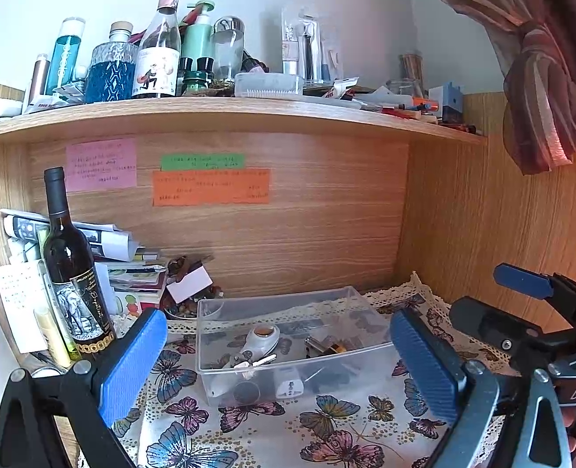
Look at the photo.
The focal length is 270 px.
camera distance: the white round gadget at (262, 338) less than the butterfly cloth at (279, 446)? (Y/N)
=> N
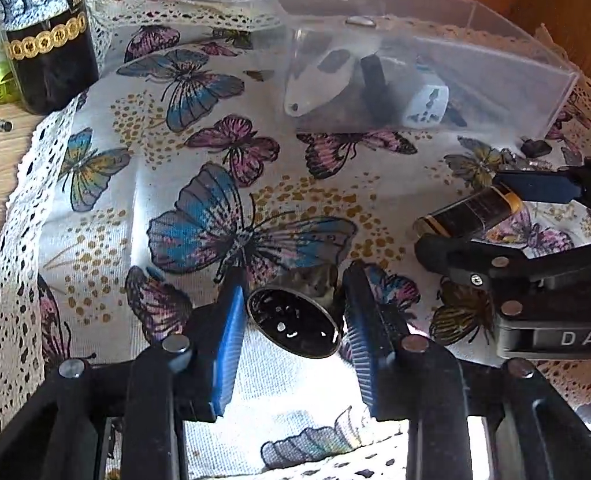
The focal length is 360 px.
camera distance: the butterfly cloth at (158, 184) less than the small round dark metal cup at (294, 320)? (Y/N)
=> N
